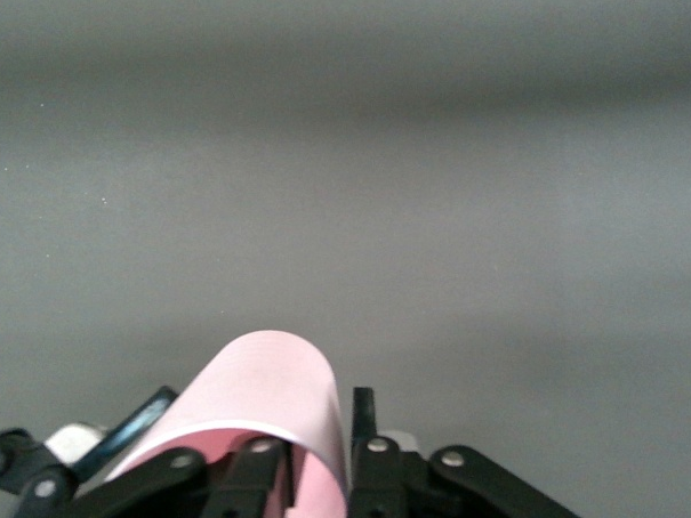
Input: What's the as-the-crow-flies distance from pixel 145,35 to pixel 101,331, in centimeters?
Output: 29.5 centimeters
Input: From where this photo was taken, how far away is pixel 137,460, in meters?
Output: 0.125 meters
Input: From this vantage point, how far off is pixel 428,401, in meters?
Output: 0.444 meters
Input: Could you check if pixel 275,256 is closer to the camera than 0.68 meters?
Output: yes
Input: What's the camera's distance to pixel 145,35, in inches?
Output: 16.6 inches
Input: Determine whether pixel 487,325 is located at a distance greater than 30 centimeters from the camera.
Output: yes
